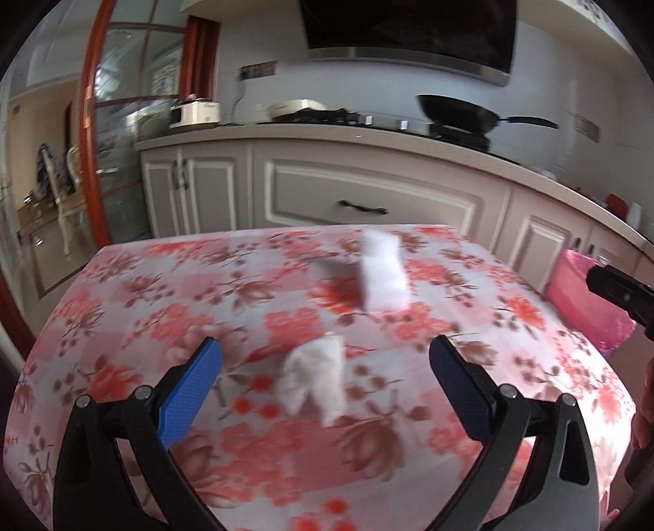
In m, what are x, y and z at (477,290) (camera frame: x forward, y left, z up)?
(0.332, -0.229, -0.033)

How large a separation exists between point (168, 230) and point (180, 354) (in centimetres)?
110.4

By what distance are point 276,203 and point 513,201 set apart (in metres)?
0.674

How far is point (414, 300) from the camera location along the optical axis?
0.303m

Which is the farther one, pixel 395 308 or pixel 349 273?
pixel 349 273

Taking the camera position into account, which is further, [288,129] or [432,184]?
[288,129]

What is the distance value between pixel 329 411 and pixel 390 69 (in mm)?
1245

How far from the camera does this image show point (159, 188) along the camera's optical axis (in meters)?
0.952

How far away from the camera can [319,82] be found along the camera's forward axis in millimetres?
993

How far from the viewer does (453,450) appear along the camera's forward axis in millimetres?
139

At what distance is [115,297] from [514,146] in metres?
1.371

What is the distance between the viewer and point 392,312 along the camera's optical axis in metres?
0.281

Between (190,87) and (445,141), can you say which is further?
(190,87)

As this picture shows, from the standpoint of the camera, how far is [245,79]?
1.100m

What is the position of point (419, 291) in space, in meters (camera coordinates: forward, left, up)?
(0.321, -0.126, -0.031)

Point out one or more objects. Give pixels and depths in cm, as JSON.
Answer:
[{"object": "floral tablecloth", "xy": [135, 311], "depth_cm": 23.9}, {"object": "bigger tissue", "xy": [382, 272], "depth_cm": 29.4}]

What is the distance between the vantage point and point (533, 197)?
444 millimetres

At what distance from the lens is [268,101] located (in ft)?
3.705
